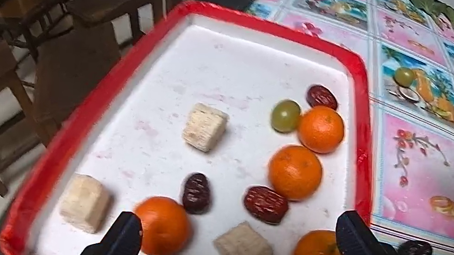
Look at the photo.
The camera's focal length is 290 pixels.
If this photo were mirrored by mistake, on which side of the green grape at (x=285, y=116) would the dark date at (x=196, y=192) appear, right or left?
Right
If the image were flipped so that left becomes right, which side of the green grape at (x=285, y=116) would the dark date be on, right or left?
Right
